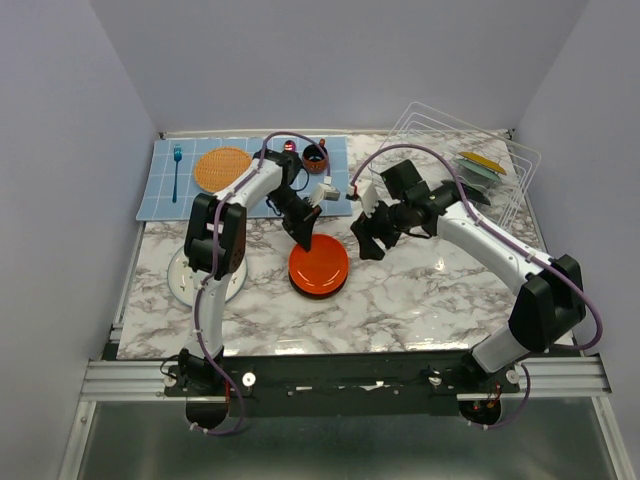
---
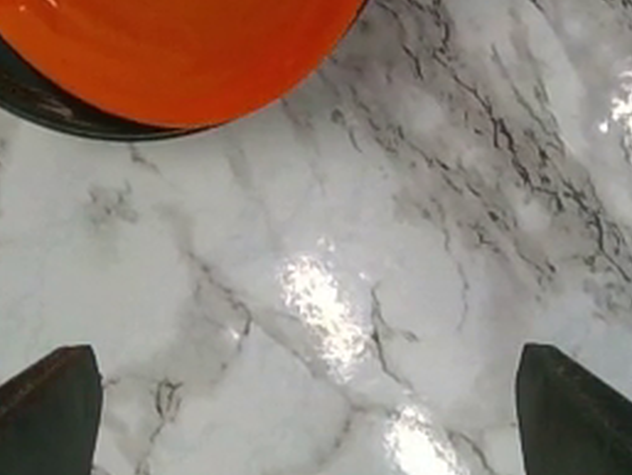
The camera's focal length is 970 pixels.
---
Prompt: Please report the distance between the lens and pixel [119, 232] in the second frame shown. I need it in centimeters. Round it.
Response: 29

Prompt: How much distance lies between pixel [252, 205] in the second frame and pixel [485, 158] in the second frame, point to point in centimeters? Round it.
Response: 7

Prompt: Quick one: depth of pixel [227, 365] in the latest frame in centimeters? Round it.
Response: 29

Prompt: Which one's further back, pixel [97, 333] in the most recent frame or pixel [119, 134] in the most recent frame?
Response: pixel [97, 333] in the most recent frame

